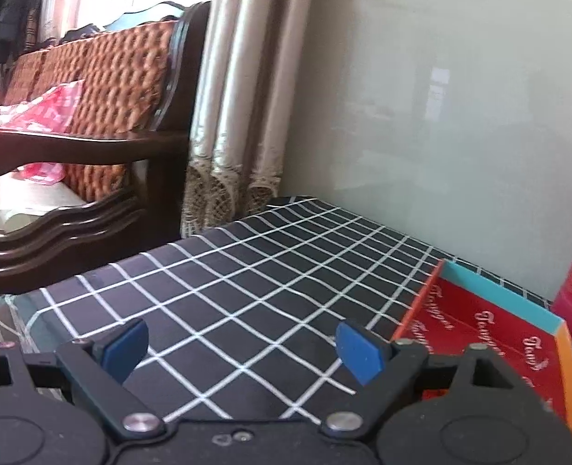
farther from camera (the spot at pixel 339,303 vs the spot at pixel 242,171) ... The spot at pixel 242,171.
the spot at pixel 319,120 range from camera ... 25 in.
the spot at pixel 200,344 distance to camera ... 9 in.
